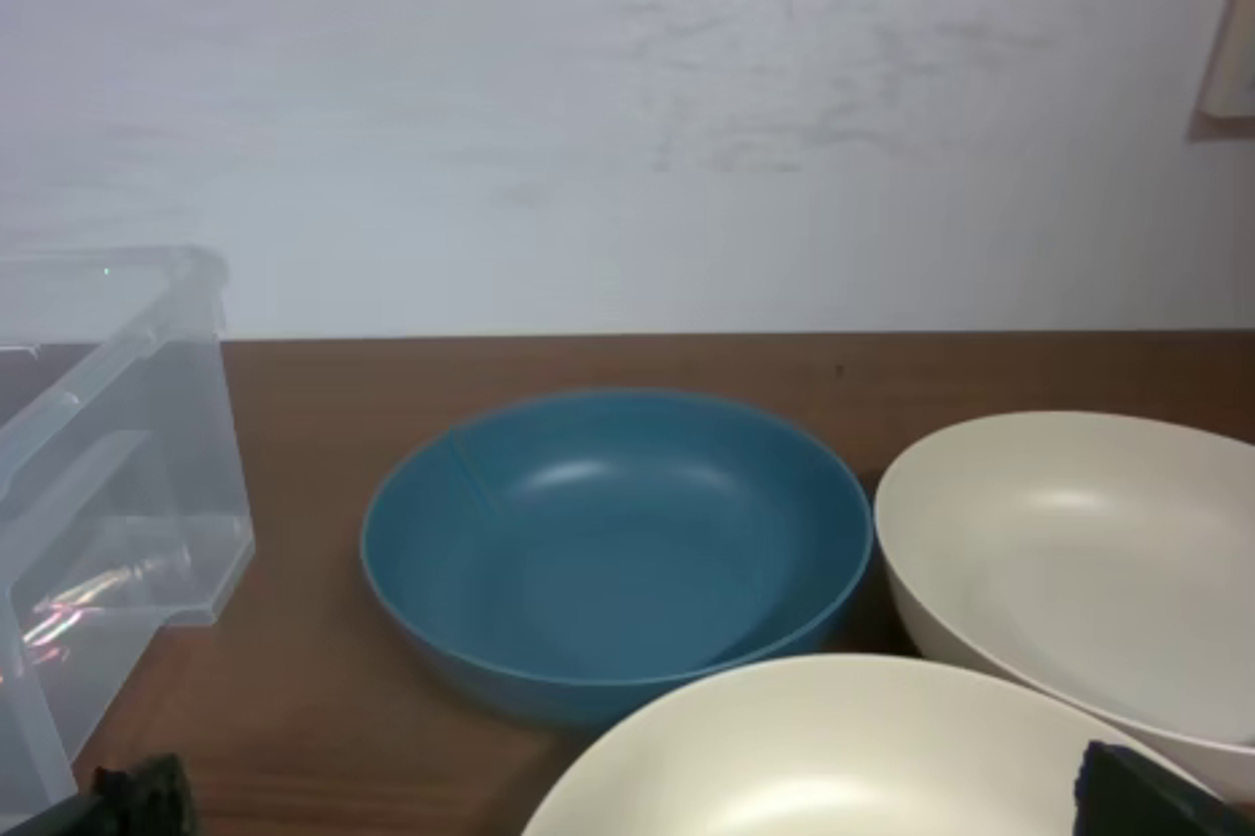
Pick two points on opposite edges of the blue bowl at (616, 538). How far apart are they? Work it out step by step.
Physical span ~ 19.7 cm
Edges: (399, 623), (841, 462)
Span in the image = sqrt((841 - 399)**2 + (623 - 462)**2) = 470 px
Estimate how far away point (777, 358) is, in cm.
57.3
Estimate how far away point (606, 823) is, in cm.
24.9
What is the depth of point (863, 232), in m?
0.578
